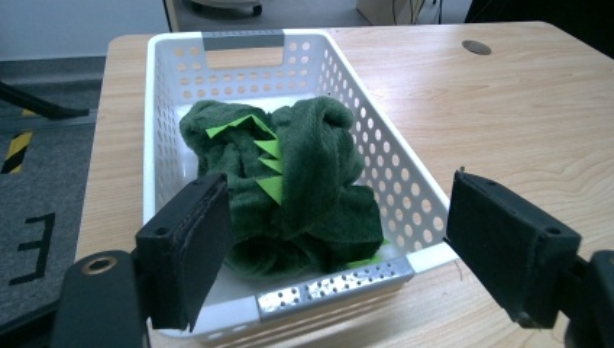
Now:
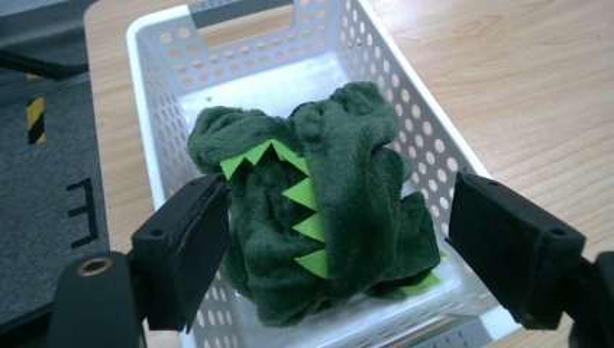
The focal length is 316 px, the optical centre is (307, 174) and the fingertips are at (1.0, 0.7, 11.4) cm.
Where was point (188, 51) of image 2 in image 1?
[194, 68]
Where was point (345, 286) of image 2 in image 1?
[294, 209]
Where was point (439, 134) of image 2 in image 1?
[394, 147]
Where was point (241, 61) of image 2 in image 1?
[235, 85]
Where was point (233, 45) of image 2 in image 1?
[231, 70]
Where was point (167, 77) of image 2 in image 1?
[171, 86]
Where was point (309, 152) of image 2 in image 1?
[279, 130]
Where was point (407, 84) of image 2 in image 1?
[365, 104]
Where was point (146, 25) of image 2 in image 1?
[165, 39]
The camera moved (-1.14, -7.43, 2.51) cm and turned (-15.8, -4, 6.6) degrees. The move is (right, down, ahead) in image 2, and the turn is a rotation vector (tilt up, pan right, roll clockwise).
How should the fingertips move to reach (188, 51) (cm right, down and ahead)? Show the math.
In image 1: (194, 68)
Lens distortion: small
With the camera's turn undone = (194, 68) rotated by (15.8, 4, -6.6) degrees = (187, -22)
Shift in y = -22 - 51 = -73 px
Pixels from centre = -22 - 174 = -196 px
Depth = (focal length * move down - pixels from centre * move ahead) / shift = (316 * (-7.43) - (-196) * 2.51) / (-73) = (-2347.88 - (-491.96)) / (-73) = -1855.92 / (-73) = 25.4 cm
Right of the camera = (x - centre x) * depth / focal length = (188 - 307) * 25.4 / 316 = -9.6 cm
Down from the camera = (y - centre y) * depth / focal length = (51 - 174) * 25.4 / 316 = -9.9 cm
From the fingertips = (right, down, depth) - fingertips = (-9.6, -9.9, 25.4) - (1.0, 0.7, 11.4) = (-10.6, -10.6, 14.0) cm
Would the fingertips close on that exact spot? no
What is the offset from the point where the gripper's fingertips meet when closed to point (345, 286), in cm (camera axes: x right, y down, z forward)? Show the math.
In image 1: (294, 209)
Lens distortion: small
With the camera's turn undone = (294, 209) rotated by (15.8, 4, -6.6) degrees = (315, 121)
Shift in y = 121 - 286 = -165 px
Pixels from centre = 121 - 174 = -53 px
Depth = (focal length * move down - pixels from centre * move ahead) / shift = (316 * (-7.43) - (-53) * 2.51) / (-165) = (-2347.88 - (-133.03)) / (-165) = -2214.85 / (-165) = 13.4 cm
Right of the camera = (x - centre x) * depth / focal length = (345 - 307) * 13.4 / 316 = 1.6 cm
Down from the camera = (y - centre y) * depth / focal length = (286 - 174) * 13.4 / 316 = 4.7 cm
From the fingertips = (right, down, depth) - fingertips = (1.6, 4.7, 13.4) - (1.0, 0.7, 11.4) = (0.6, 4.0, 2.0) cm
Would the fingertips close on that exact spot? no
